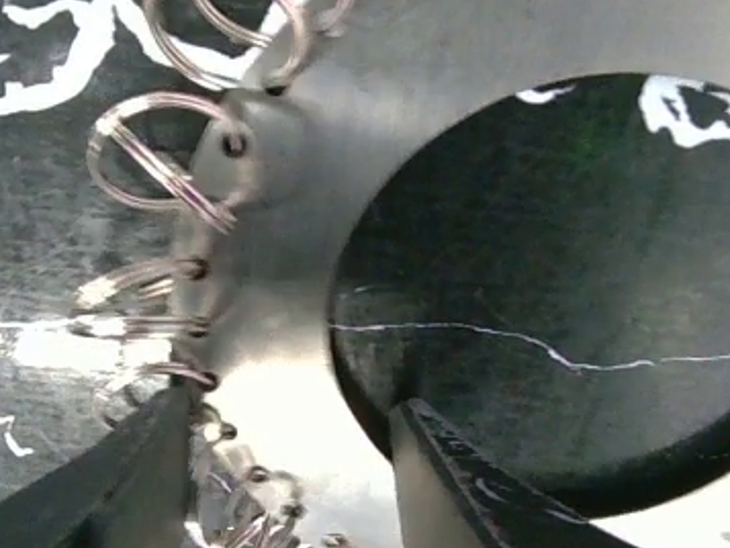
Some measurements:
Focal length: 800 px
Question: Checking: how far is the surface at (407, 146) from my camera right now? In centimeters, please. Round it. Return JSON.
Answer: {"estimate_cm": 13}

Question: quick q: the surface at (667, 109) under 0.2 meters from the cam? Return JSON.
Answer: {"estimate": true}

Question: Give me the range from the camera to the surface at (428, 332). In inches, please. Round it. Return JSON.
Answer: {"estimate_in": 6}

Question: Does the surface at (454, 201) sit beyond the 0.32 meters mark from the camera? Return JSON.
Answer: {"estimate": false}

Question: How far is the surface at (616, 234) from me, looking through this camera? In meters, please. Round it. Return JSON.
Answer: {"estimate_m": 0.13}

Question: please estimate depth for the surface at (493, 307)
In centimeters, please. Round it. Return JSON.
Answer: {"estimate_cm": 14}

